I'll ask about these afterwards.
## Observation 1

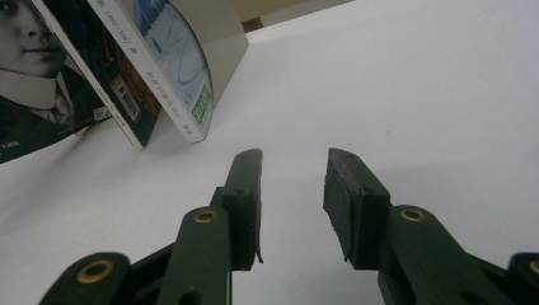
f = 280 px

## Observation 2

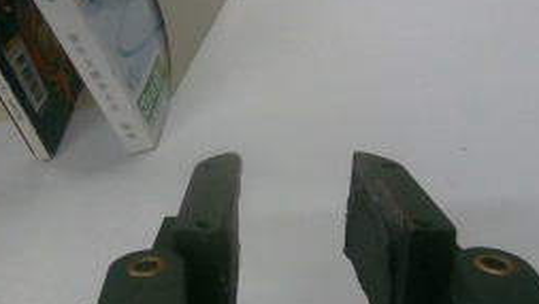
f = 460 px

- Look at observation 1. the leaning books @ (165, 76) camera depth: 20.8 cm
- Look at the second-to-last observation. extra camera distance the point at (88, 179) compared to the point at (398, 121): 8.0 cm
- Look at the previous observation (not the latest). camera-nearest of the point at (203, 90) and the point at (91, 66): The point at (91, 66)
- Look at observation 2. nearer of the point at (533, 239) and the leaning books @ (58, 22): The point at (533, 239)
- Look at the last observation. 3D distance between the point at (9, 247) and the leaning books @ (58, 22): 11.1 cm
